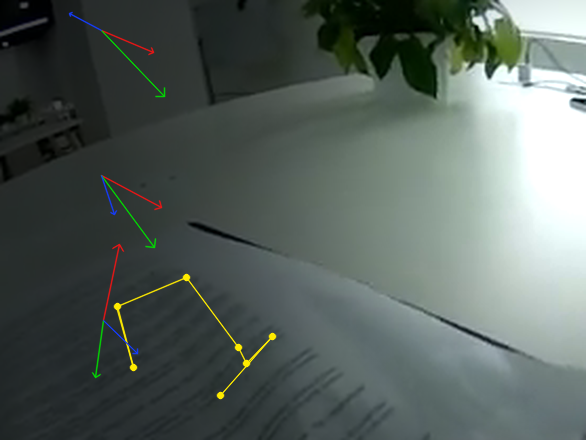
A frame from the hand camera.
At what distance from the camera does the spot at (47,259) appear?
Around 34.6 cm.
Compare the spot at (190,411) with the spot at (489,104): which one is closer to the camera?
The spot at (190,411).
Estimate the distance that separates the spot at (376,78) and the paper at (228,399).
Around 65.4 cm.
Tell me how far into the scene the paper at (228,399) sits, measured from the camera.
Around 15.1 cm.
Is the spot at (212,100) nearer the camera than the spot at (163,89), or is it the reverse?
The spot at (163,89).
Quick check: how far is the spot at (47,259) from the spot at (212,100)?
Around 354.8 cm.
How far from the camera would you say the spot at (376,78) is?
Around 70.8 cm.
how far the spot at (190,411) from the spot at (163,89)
Around 289.8 cm.
